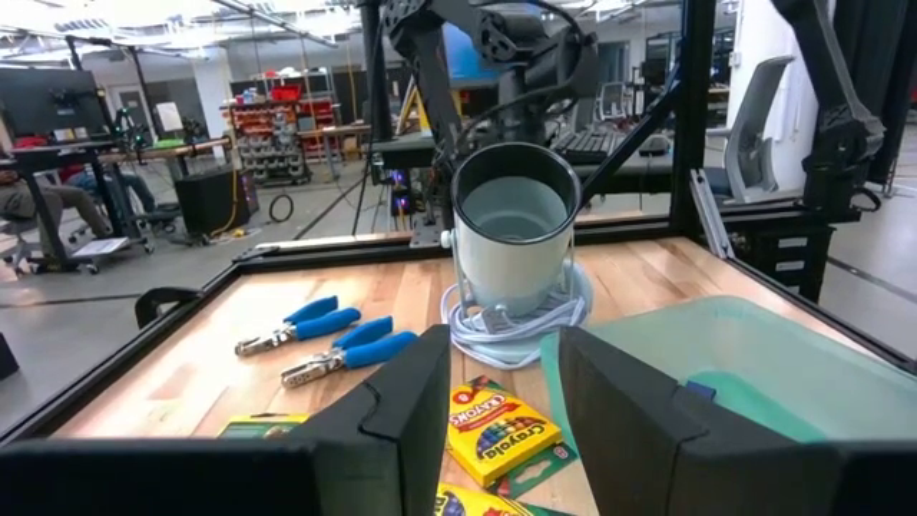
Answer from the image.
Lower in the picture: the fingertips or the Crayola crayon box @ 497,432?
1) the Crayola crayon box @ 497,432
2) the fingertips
1)
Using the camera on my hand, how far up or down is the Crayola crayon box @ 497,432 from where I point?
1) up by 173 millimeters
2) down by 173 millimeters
2)
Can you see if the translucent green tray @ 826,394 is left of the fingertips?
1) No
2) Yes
1)
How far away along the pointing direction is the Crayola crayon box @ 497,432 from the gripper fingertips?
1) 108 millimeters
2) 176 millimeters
2)
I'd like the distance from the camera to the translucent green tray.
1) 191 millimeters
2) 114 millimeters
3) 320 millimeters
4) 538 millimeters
3)
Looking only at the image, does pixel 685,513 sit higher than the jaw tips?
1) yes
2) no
2)
